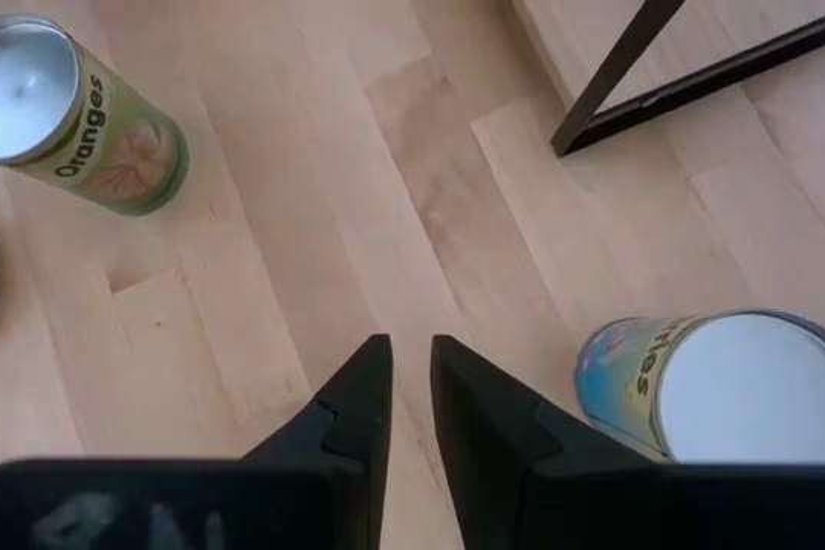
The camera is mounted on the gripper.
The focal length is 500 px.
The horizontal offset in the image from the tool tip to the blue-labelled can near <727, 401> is 11 centimetres to the right.
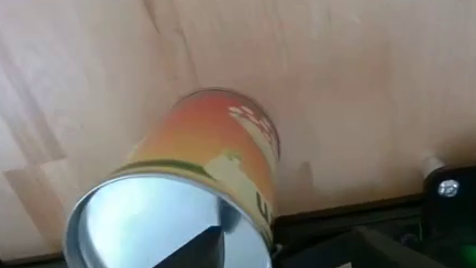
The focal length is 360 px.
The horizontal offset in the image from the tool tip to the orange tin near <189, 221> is 3 centimetres to the left.
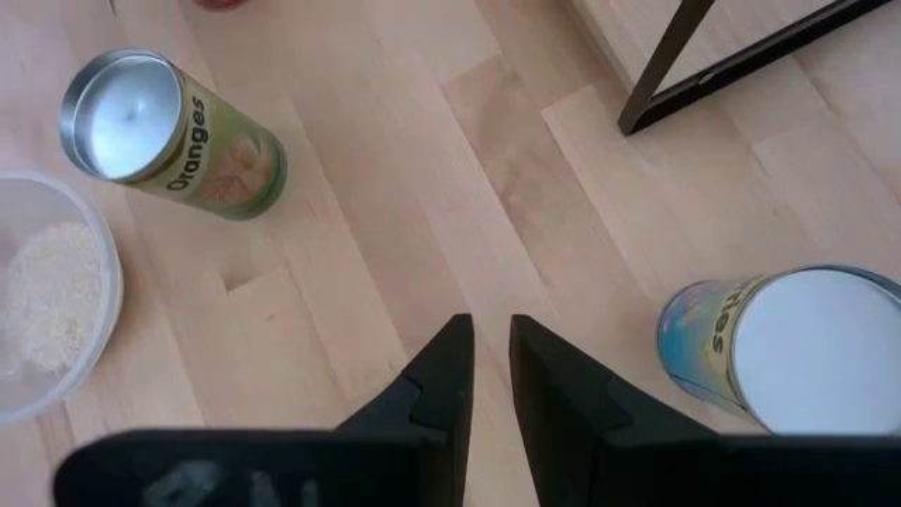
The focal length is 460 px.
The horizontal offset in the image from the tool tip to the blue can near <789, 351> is 11 centimetres to the right.
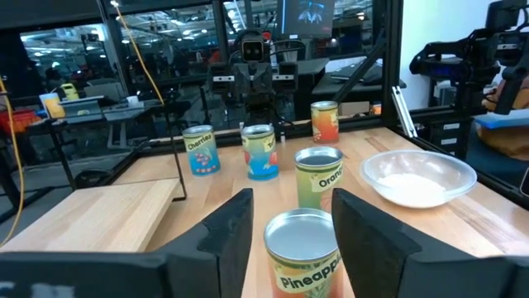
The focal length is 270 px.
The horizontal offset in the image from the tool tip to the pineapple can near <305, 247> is 2 centimetres to the right.
